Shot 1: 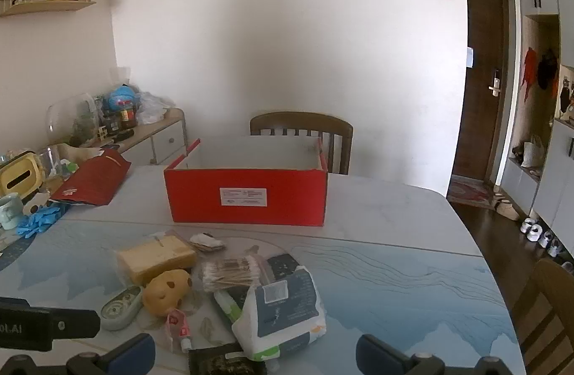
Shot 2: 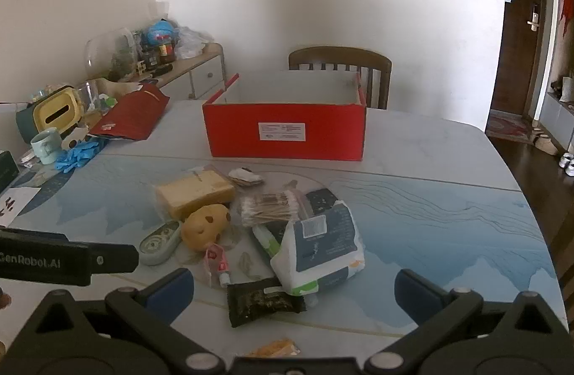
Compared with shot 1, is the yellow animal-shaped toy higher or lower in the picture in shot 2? higher
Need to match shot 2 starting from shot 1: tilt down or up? down
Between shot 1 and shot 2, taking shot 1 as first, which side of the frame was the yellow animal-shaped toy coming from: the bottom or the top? the bottom
